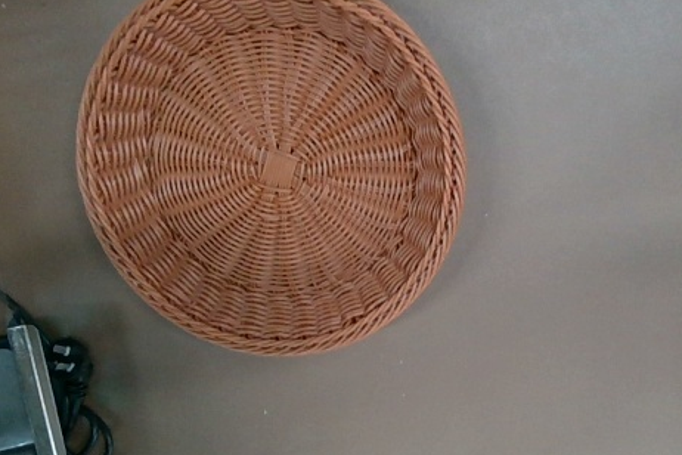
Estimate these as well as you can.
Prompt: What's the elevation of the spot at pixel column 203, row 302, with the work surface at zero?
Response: 3.3 cm

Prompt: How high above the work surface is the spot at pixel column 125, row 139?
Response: 2.8 cm

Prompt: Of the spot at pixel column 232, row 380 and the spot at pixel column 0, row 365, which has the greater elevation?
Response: The spot at pixel column 0, row 365

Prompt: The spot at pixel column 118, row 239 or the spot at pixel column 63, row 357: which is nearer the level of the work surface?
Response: The spot at pixel column 63, row 357

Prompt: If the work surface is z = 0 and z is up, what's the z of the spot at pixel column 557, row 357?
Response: 0.0 cm

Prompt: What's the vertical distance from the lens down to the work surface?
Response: 49.4 cm

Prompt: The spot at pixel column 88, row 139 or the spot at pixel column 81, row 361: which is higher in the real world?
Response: The spot at pixel column 88, row 139

